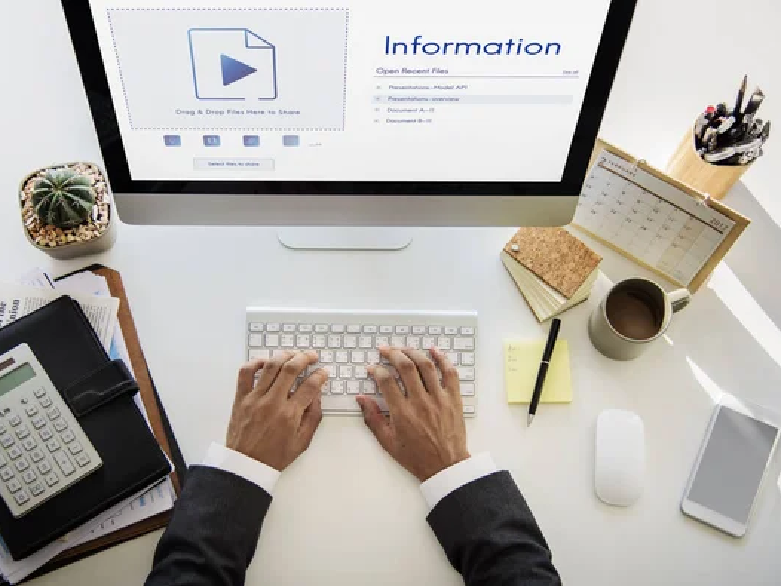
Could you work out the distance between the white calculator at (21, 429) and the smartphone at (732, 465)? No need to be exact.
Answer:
Looks like 82 centimeters.
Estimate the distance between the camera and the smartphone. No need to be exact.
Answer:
Looks like 105 centimeters.
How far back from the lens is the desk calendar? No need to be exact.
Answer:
About 111 centimeters.
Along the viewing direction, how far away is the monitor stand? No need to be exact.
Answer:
About 117 centimeters from the camera.
